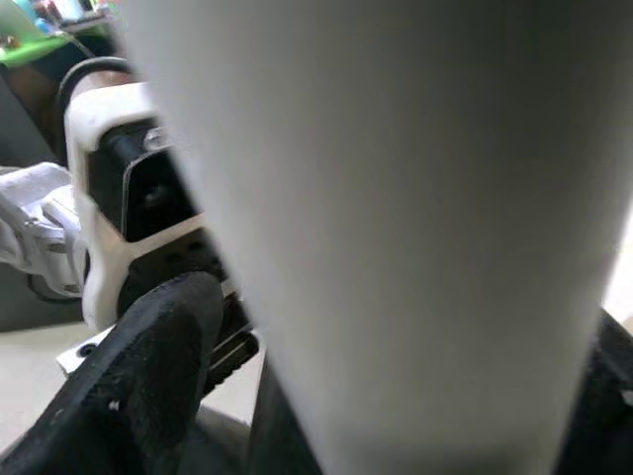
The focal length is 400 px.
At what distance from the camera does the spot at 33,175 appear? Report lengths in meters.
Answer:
Roughly 0.238 m from the viewpoint.
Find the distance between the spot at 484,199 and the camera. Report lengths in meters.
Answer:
Estimated at 0.040 m.
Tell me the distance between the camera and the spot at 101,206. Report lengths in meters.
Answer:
0.121 m, roughly.
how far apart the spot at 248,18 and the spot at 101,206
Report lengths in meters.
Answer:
Roughly 0.102 m in a straight line.
